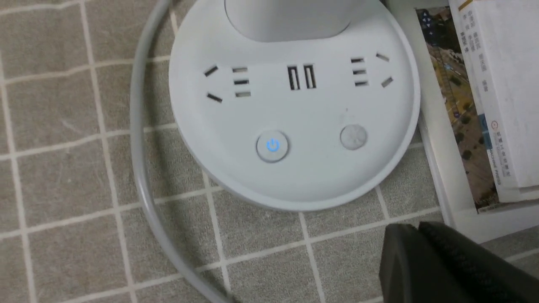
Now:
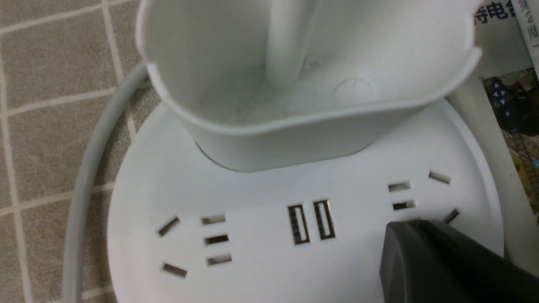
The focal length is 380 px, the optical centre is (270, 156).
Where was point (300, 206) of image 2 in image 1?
[294, 67]
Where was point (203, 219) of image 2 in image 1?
[233, 69]
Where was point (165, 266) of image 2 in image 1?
[208, 95]
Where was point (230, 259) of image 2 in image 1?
[249, 94]
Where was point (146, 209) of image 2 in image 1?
[196, 58]
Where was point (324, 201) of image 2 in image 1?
[310, 65]
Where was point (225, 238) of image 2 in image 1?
[247, 82]
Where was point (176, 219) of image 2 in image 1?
[215, 66]
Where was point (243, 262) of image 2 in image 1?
[258, 97]
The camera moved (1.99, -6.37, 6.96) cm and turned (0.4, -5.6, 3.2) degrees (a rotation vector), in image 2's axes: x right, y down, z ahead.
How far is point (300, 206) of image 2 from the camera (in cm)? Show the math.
Same point in image 1: (294, 67)
Lens distortion: small
Corrected for the turn = (294, 67) rotated by (-0.4, 5.6, -3.2) degrees = (327, 67)
Parallax in y = 67 − 206 = -139 px
Pixels from centre = 67 − 156 = -89 px
Depth = (focal length × move down − pixels from centre × move ahead) ÷ parallax = (380 × (-6.37) − (-89) × 6.96) ÷ (-139) = (-2420.6 − (-619.44)) ÷ (-139) = -1801.16 ÷ (-139) = 13.0 cm
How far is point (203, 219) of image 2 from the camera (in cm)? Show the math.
Same point in image 1: (233, 69)
Lens distortion: small
Corrected for the turn = (233, 69) rotated by (-0.4, 5.6, -3.2) degrees = (266, 73)
Parallax in y = 73 − 219 = -146 px
Pixels from centre = 73 − 156 = -83 px
Depth = (focal length × move down − pixels from centre × move ahead) ÷ parallax = (380 × (-6.37) − (-83) × 6.96) ÷ (-146) = (-2420.6 − (-577.68)) ÷ (-146) = -1842.92 ÷ (-146) = 12.6 cm
